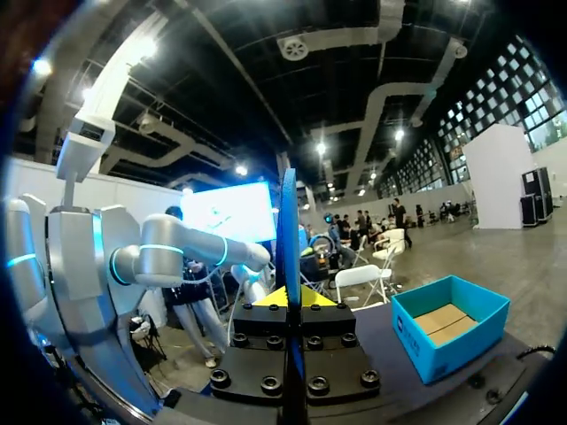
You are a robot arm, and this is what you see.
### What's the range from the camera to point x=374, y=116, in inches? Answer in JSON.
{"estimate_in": 202.7}

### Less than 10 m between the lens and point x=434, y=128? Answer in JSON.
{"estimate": true}

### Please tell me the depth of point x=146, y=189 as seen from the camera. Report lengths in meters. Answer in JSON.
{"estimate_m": 2.454}

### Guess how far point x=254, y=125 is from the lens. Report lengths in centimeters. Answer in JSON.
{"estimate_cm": 507.8}

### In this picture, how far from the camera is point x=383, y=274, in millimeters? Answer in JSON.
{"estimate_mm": 2202}

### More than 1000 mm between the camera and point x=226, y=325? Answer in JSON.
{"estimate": true}

